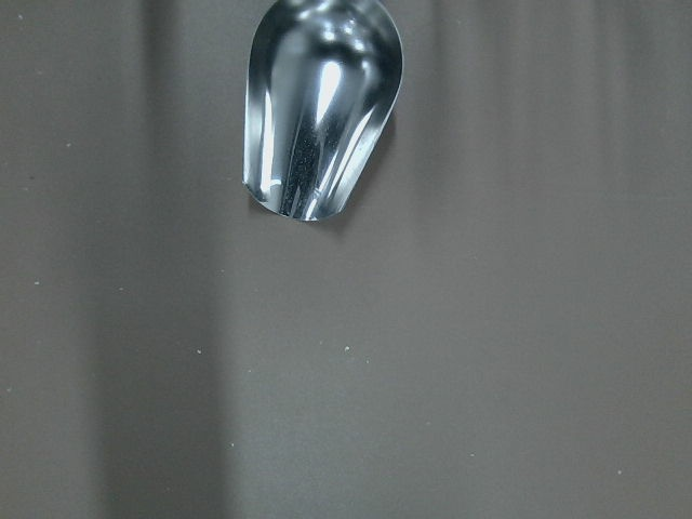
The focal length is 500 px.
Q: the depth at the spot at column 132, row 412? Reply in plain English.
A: 336 millimeters from the camera.
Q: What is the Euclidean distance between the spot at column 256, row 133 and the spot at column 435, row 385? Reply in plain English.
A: My estimate is 209 millimeters.
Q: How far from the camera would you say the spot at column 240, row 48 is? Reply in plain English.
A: Estimated at 338 millimeters.
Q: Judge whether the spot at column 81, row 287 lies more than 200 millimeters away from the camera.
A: yep
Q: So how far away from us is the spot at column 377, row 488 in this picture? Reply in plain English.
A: 349 millimeters or so.
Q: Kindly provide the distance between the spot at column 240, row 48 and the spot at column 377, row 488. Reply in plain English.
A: Around 317 millimeters, point to point.
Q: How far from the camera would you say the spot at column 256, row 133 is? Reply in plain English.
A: Its depth is about 315 millimeters.
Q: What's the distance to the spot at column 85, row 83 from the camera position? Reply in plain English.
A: Roughly 331 millimeters from the viewpoint.
